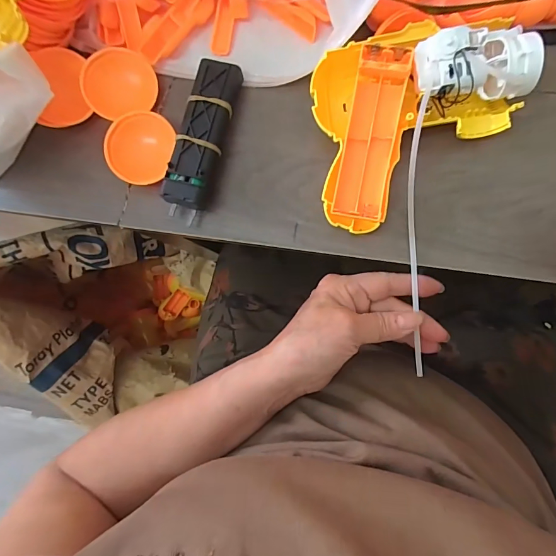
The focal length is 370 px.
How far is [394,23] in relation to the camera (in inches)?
9.64

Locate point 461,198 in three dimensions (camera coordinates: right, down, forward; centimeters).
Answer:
(13.1, -5.6, 26.2)

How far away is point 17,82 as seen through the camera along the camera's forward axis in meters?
0.252

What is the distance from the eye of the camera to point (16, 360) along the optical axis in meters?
0.493

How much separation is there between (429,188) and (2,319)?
52.9cm

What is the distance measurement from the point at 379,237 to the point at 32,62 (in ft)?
0.899

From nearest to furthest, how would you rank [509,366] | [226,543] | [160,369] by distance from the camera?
[226,543] < [509,366] < [160,369]

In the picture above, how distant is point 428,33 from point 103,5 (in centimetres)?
24.1

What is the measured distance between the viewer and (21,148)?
1.000 ft

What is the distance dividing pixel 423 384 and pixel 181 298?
0.584 m

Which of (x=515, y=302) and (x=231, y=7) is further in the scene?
(x=515, y=302)

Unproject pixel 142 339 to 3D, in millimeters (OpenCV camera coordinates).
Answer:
(-305, 138, 829)

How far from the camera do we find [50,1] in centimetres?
25.8

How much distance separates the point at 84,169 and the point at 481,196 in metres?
0.306

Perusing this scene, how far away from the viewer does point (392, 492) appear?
0.178 m

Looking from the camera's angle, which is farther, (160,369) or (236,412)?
(160,369)

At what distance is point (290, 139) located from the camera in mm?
283

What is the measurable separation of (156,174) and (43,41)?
132mm

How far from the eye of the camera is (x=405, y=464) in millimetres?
227

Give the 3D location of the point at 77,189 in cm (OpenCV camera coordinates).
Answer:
(-16.6, -7.3, 30.5)

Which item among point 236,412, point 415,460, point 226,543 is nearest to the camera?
point 226,543

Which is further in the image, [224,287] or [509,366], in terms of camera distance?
[224,287]

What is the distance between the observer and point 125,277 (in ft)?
2.772
